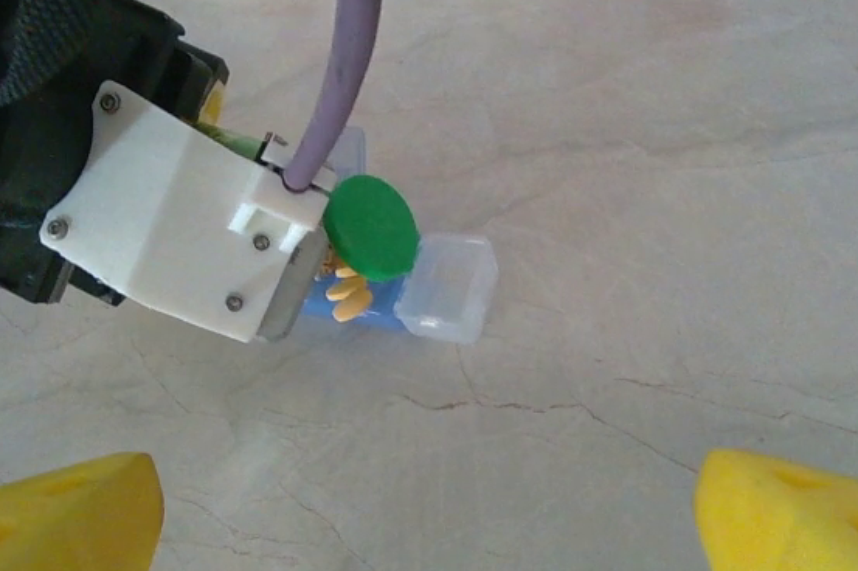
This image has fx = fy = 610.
The remaining forward travel before the fingers are even with the flat blue box at (365, 311) is 13.4 centimetres.
Compared with the jaws, the flat blue box at (365, 311) is off to the left.
The fingertips would come level with the green cap at (371, 227) after a forward move of 12.3 centimetres.
Compared with the jaws, the green cap at (371, 227) is off to the left.
